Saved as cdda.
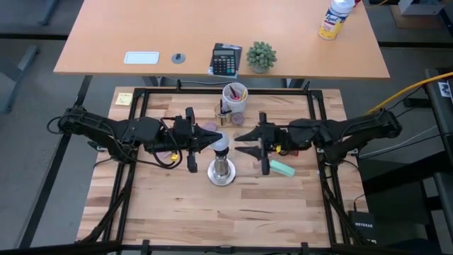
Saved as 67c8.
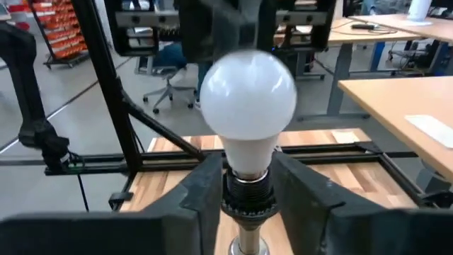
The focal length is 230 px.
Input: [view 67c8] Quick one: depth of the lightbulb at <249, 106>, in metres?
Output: around 0.11 meters
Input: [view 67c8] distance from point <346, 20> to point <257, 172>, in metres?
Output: around 2.59 meters
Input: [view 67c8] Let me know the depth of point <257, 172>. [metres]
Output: around 0.16 meters
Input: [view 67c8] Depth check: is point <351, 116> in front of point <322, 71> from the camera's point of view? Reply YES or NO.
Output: YES
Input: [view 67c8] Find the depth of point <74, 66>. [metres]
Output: around 3.90 meters
